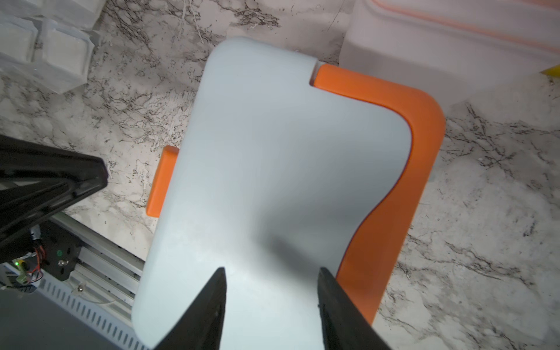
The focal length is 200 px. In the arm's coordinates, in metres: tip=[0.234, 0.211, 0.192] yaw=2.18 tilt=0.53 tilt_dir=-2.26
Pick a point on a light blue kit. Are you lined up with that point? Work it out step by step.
Light blue kit: at (272, 166)
Going straight down, the gripper lands at: (280, 260)
Gap right in the picture ~ -0.005 m
Gap up in the picture ~ 0.054 m
Picture right, in the arm's axes = (cos(yaw), sin(yaw)) = (cos(2.18), sin(2.18)) = (-0.572, 0.820)
Picture up, in the arm's axes = (-sin(yaw), cos(yaw)) = (-0.820, -0.572)
Move = gap right * picture right + gap up * picture up = -0.005 * (-0.572, 0.820) + 0.054 * (-0.820, -0.572) = (-0.041, -0.035) m
Target = tip + move = (0.234, 0.211) + (-0.041, -0.035) = (0.193, 0.176) m
Length of the move = sqrt((-0.041)**2 + (-0.035)**2) = 0.054 m
Lined up (within 0.02 m)? 0.054 >= 0.02, so no
